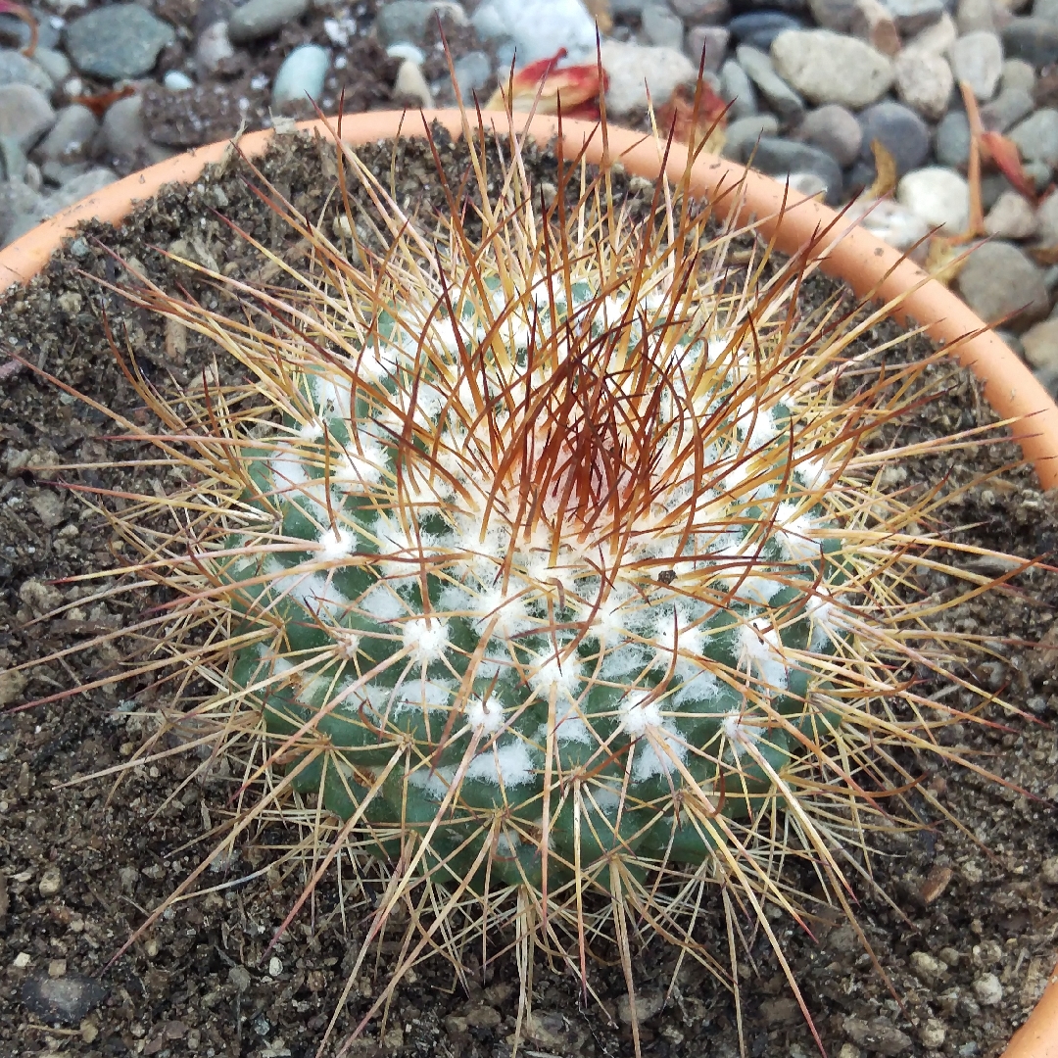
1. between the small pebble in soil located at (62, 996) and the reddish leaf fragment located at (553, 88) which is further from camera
Farther: the reddish leaf fragment
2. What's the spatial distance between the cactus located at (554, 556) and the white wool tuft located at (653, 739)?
Roughly 2.9 cm in a straight line.
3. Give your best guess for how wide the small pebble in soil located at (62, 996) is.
About 0.8 cm.
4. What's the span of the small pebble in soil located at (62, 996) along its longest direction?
Around 1.3 cm long.
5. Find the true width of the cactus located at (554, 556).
Close to 12.7 cm.
